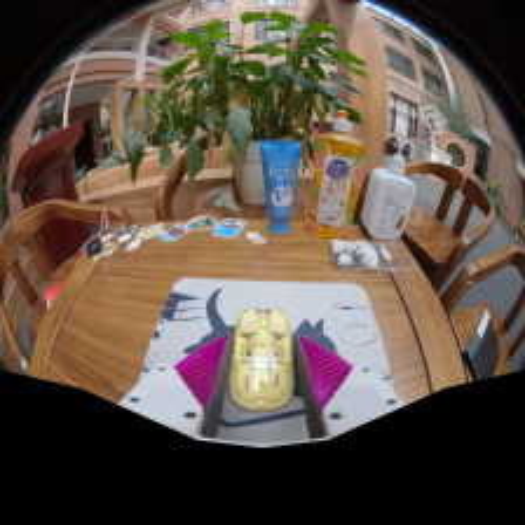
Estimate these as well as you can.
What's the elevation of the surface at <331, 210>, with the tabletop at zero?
0.054 m
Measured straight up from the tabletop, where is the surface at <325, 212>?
0.047 m
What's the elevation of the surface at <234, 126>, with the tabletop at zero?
0.173 m
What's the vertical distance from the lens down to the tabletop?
0.195 m
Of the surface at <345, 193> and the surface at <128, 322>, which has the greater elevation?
the surface at <345, 193>
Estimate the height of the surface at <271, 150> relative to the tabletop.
0.143 m
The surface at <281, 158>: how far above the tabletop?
0.130 m
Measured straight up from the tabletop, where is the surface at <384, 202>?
0.080 m
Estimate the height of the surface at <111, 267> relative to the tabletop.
0.000 m
